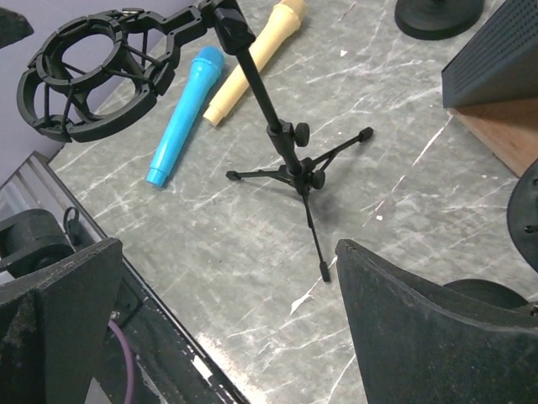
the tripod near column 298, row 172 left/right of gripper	right
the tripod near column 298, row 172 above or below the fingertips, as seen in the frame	above
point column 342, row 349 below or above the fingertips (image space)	below
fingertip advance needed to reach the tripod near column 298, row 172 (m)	0.20
